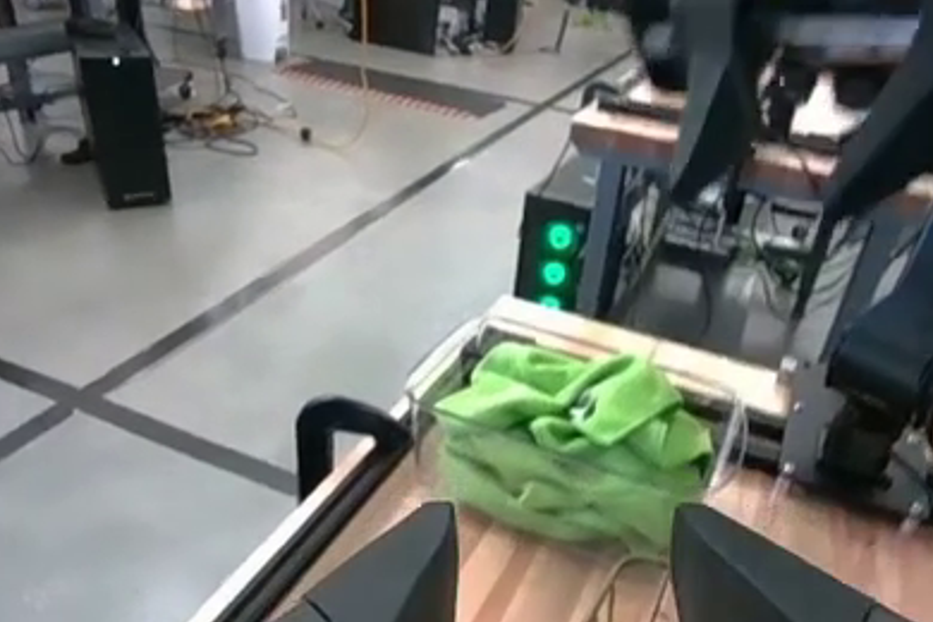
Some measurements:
Prompt: Tell me how much farther the gripper must advance to line up with the green towel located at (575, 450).
Response: Approximately 416 mm.

Prompt: The gripper must shift which way to line up with the green towel, left or right?
Response: Pretty sure it's right.

